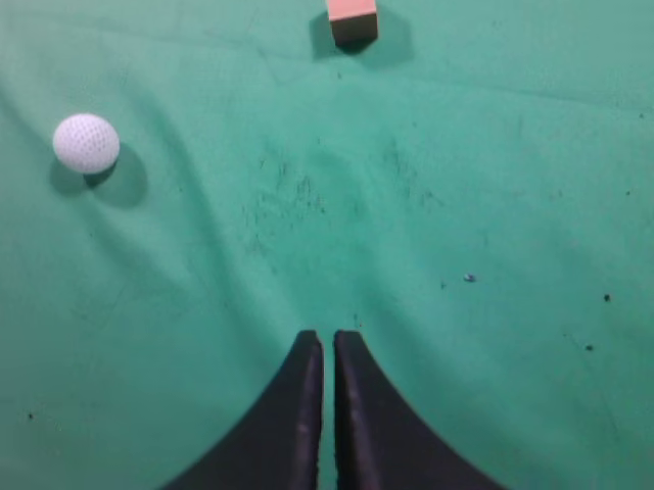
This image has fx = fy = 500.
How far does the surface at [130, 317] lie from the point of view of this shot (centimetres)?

about 33.7 centimetres

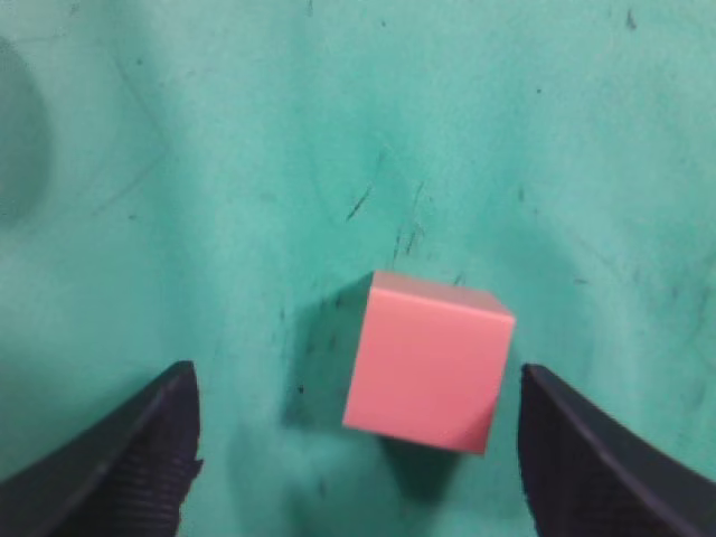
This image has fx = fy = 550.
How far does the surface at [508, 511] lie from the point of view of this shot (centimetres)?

about 15.2 centimetres

